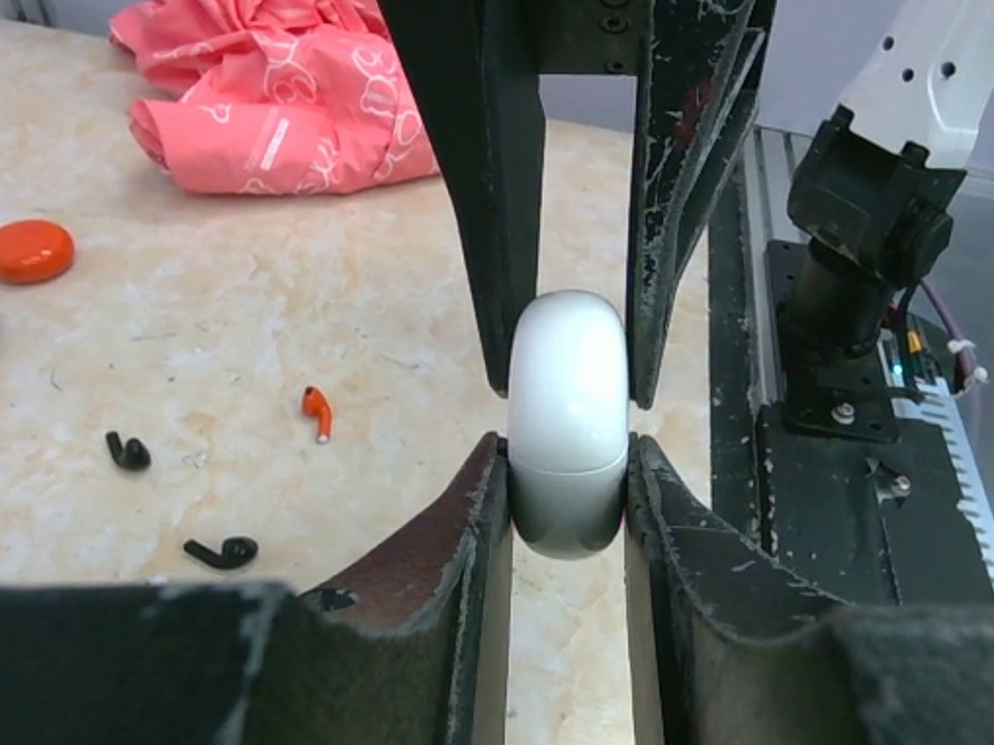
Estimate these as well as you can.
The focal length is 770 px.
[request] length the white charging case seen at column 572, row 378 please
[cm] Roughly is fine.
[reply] Around 5 centimetres, longest side.
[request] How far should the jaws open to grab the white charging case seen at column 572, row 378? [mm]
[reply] About 20 millimetres across.
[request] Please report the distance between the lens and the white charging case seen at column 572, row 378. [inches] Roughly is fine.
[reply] Depth: 5 inches.
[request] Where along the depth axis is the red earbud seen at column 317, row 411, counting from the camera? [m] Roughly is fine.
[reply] 0.41 metres.
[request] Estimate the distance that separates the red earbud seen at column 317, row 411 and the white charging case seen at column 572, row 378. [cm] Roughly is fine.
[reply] They're about 32 centimetres apart.
